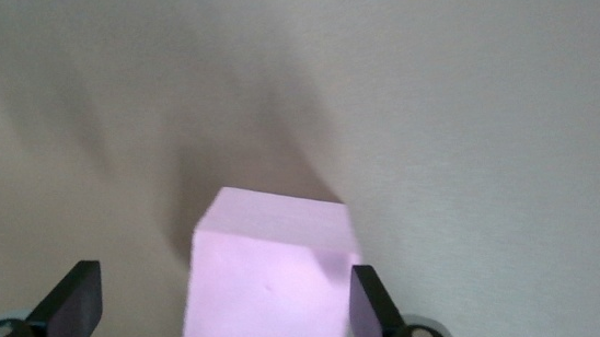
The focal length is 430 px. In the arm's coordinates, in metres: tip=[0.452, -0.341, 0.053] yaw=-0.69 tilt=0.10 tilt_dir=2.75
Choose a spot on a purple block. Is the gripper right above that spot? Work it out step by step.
Purple block: at (275, 257)
Going straight down, the gripper lands at: (227, 282)
Offset right in the image ~ 0.020 m
Offset up in the image ~ 0.011 m
Image right, in the arm's axes = (cos(yaw), sin(yaw)) = (cos(-0.69), sin(-0.69)) = (0.771, -0.637)
Image up, in the arm's axes = (-sin(yaw), cos(yaw)) = (0.637, 0.771)
Move = offset right * image right + offset up * image up = 0.020 * (0.771, -0.637) + 0.011 * (0.637, 0.771) = (0.022, -0.004) m
Goal = tip + move = (0.452, -0.341) + (0.022, -0.004) = (0.474, -0.345) m
Length of the move = sqrt(0.022**2 + (-0.004)**2) = 0.022 m
Lined up (within 0.02 m)? 0.022 >= 0.02, so no
